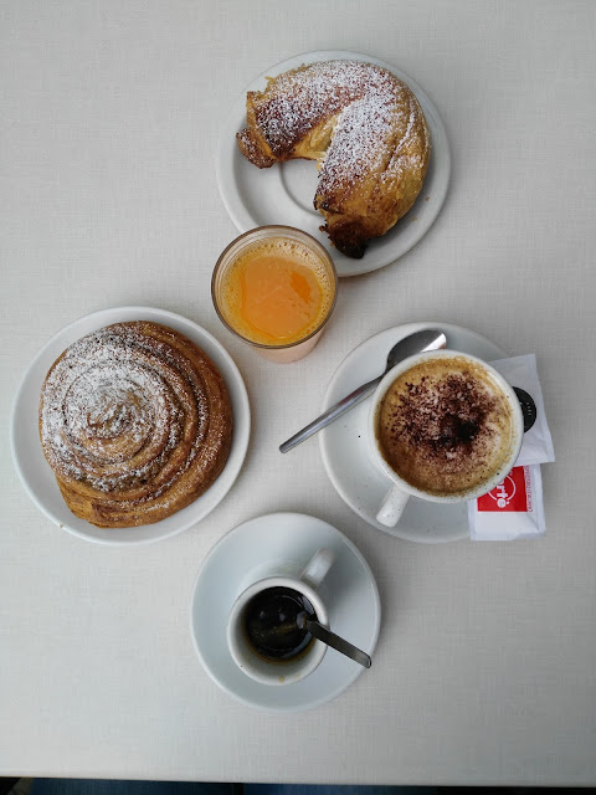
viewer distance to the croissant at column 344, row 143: 0.614 m
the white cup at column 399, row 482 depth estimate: 0.566 m
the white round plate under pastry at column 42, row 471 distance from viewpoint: 0.642 m
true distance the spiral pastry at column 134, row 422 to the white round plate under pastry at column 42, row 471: 0.084 m
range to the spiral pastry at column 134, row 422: 0.603 m
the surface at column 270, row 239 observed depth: 0.616 m
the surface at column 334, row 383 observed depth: 0.627 m
